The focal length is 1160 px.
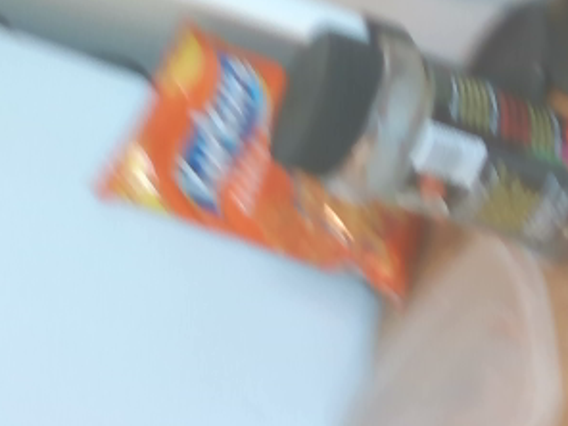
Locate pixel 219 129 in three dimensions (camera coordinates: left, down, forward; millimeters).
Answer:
(36, -47, 646)

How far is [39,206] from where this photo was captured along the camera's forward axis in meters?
0.662

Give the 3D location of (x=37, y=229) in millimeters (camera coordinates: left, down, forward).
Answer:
(140, 9, 657)

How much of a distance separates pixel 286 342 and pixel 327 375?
0.030m

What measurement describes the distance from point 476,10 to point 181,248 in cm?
21.7

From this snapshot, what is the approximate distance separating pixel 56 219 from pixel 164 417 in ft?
0.421

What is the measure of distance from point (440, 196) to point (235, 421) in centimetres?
25.6

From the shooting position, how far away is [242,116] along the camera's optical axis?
0.648 metres

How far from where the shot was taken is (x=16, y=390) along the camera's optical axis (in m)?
0.620

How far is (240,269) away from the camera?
0.695m

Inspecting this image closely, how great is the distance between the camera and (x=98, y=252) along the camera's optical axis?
2.186 feet

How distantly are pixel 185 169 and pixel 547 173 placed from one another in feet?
0.795

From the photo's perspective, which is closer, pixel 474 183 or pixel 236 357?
pixel 474 183

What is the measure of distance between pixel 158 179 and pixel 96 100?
0.086m

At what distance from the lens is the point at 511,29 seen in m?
0.605

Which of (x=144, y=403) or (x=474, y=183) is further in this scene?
(x=144, y=403)

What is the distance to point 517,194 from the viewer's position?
461mm

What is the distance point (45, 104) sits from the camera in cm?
68.6

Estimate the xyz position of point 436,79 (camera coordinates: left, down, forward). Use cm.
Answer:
(-5.8, -5.0, 44.2)

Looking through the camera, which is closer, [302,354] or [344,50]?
[344,50]

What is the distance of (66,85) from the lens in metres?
0.695
